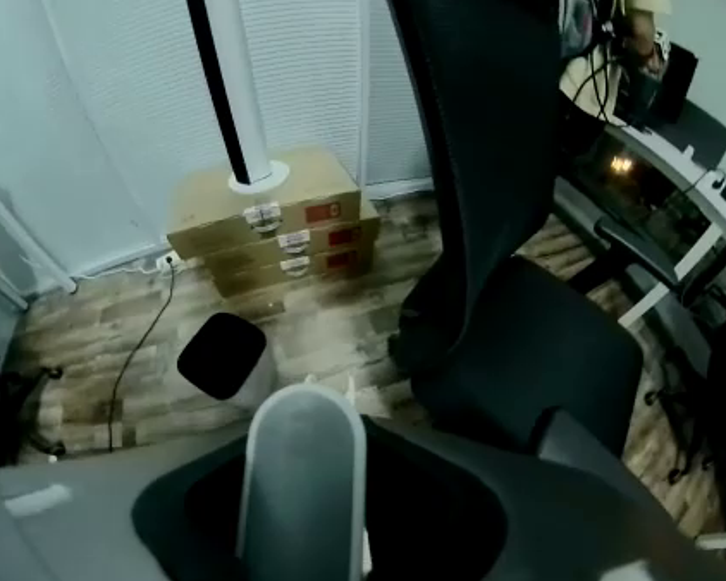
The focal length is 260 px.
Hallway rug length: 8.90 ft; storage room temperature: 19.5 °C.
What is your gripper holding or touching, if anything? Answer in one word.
Nothing
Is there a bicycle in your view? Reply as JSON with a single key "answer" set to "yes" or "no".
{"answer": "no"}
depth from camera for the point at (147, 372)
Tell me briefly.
About 79.8 cm from the camera.
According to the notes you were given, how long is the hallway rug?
The hallway rug is 8.90 ft long.
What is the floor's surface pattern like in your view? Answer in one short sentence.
The floor has a wood-plank pattern.
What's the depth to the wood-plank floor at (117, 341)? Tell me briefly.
The wood-plank floor at (117, 341) sits about 84.6 cm away.
